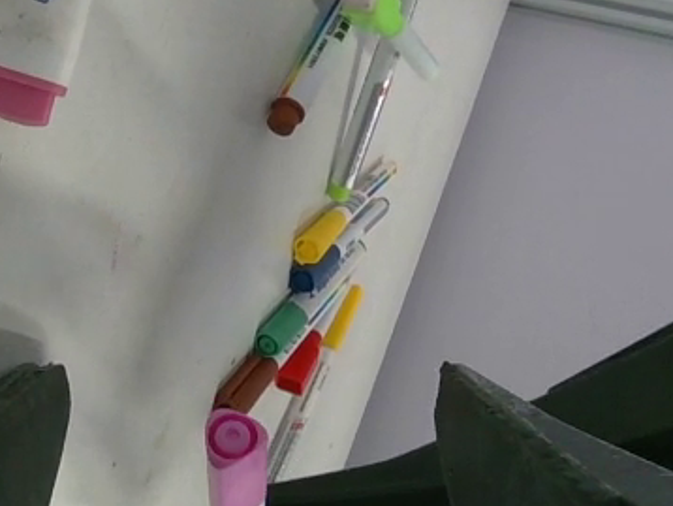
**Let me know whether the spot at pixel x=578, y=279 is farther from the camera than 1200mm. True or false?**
False.

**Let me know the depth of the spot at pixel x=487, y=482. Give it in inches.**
4.5in.

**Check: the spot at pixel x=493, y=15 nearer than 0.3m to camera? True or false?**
False.

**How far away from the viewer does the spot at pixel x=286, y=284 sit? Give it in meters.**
0.307m.

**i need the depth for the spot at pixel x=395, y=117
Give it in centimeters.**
42.2cm.

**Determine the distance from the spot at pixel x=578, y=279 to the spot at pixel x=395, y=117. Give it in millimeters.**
440mm.

